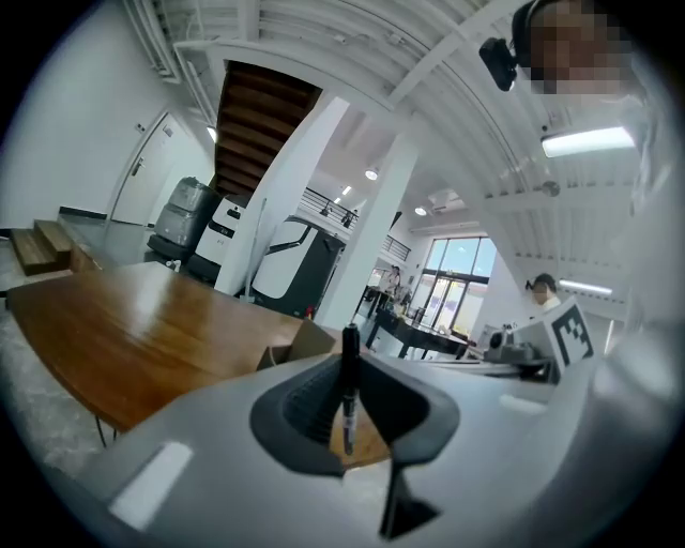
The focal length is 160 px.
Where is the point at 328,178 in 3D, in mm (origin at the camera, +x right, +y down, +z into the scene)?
(-694, -4092, 6257)

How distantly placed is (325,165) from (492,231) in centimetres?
602.1

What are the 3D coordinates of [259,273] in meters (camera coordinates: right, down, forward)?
(-0.803, -0.008, 1.427)

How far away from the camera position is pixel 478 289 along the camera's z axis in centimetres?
500.0

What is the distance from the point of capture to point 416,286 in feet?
24.054

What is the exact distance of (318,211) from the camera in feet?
20.992

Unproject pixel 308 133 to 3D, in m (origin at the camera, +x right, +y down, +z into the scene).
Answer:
(-0.323, -1.282, 1.174)

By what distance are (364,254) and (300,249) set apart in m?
0.626

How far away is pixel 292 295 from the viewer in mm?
1432

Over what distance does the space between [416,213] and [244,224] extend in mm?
7606

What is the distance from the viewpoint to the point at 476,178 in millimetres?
1600

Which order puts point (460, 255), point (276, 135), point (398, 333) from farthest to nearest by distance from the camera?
point (460, 255) → point (276, 135) → point (398, 333)

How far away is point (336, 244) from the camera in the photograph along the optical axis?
1.537 metres

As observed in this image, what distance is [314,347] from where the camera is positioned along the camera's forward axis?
0.822 feet

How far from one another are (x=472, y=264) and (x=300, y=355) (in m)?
7.372

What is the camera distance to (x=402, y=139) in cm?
122.3

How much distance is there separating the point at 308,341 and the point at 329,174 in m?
7.216

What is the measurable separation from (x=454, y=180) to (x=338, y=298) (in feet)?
6.414

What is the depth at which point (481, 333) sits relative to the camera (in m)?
4.202

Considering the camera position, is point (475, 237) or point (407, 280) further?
point (407, 280)

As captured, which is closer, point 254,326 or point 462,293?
point 254,326

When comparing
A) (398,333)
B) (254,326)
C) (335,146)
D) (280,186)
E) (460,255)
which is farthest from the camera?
(460,255)

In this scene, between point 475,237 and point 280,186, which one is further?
point 475,237
